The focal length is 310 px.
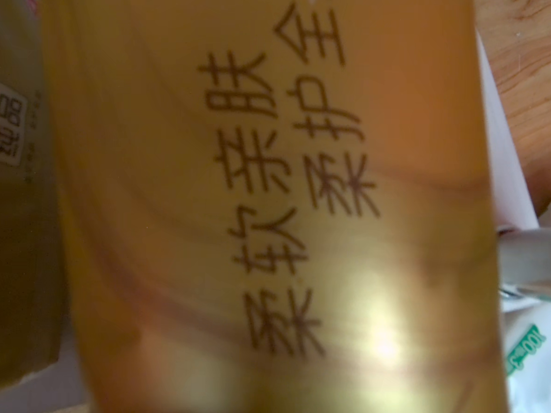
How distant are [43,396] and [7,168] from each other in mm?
82

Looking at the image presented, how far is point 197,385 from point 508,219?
144 millimetres

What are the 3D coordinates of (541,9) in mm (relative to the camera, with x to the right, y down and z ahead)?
(209, -144, 220)

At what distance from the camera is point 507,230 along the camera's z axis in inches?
5.22

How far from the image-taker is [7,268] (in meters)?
0.10

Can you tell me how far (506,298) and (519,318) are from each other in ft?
0.07

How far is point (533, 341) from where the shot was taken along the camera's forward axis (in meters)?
0.14

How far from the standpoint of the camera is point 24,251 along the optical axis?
0.352 ft

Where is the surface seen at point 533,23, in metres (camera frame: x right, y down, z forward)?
(0.200, -0.133, 0.219)

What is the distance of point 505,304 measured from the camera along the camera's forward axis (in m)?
0.13

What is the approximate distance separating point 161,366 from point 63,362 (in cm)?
9.5

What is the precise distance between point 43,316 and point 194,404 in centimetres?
8.9

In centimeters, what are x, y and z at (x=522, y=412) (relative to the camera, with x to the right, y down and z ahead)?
(11.0, 8.5, 13.6)

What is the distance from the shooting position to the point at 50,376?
0.13 meters

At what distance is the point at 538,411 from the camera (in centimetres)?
13.5

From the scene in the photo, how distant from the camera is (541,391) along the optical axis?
13.6 centimetres

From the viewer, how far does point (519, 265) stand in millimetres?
118
